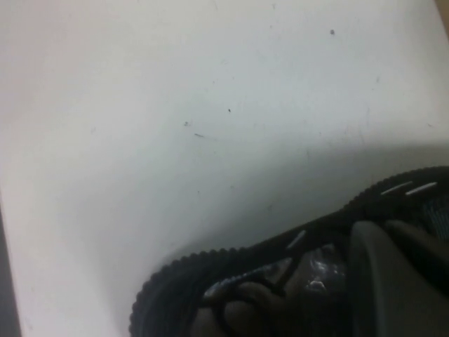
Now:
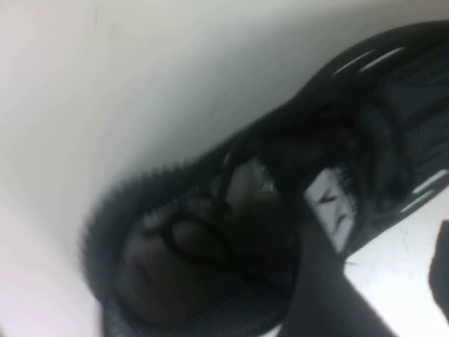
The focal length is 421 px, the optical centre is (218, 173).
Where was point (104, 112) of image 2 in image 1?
[180, 192]
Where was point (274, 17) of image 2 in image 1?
[332, 142]
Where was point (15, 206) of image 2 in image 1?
[86, 260]
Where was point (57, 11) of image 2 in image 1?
[163, 109]
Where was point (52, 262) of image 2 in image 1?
[103, 319]
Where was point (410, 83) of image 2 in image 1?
[447, 211]
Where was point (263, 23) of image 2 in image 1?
[322, 145]
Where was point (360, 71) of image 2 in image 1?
[406, 194]
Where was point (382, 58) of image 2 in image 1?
[424, 187]
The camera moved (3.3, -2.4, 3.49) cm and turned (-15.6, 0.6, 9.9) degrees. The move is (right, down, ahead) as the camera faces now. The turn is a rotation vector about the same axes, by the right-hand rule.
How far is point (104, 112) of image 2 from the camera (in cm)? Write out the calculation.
Same point in image 1: (180, 192)
Lens distortion: small
With the camera's turn undone = (180, 192) rotated by (15.6, -0.6, -9.9) degrees = (168, 83)
Shift in x = 168 - 104 = 64 px
Pixels from centre = 168 - 218 = -50 px
Depth = (focal length × move right - pixels from centre × move ahead) / shift = (421 × 3.3 - (-50) × 3.49) / 64 = (1389.3 - (-174.5)) / 64 = 1563.8 / 64 = 24.4 cm
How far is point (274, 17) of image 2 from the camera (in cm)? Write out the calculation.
Same point in image 1: (332, 142)
Lens distortion: small
With the camera's turn undone = (332, 142) rotated by (15.6, -0.6, -9.9) degrees = (317, 2)
Shift in x = 317 - 274 = 43 px
Pixels from centre = 317 - 218 = 99 px
Depth = (focal length × move right - pixels from centre × move ahead) / shift = (421 × 3.3 - 99 × 3.49) / 43 = (1389.3 - 345.51) / 43 = 1043.79 / 43 = 24.3 cm
